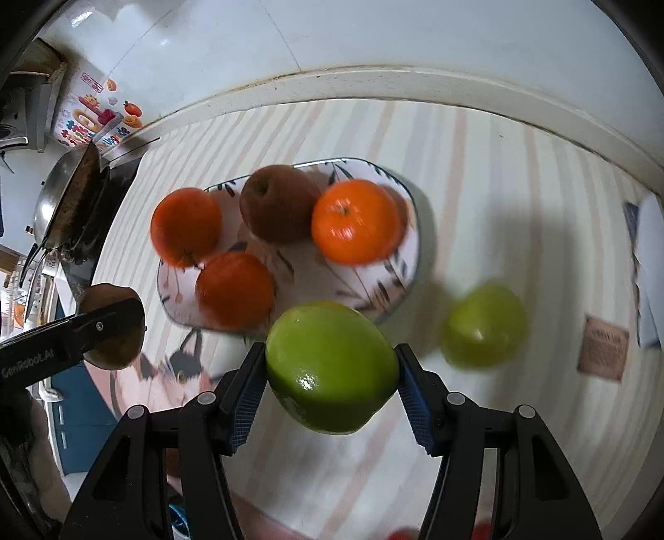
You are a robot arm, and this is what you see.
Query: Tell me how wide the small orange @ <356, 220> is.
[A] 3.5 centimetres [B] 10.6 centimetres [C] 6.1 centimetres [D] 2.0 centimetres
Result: [C] 6.1 centimetres
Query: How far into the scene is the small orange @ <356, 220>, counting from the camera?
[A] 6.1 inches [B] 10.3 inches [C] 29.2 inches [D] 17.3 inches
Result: [A] 6.1 inches
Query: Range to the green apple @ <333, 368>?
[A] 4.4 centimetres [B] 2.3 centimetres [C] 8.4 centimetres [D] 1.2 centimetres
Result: [C] 8.4 centimetres
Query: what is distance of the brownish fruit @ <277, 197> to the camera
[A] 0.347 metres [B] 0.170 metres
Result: [B] 0.170 metres
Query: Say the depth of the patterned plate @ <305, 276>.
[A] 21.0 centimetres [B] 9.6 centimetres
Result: [A] 21.0 centimetres
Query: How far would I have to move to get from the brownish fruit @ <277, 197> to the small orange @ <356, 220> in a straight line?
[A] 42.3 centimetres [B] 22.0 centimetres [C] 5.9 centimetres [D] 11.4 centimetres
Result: [C] 5.9 centimetres
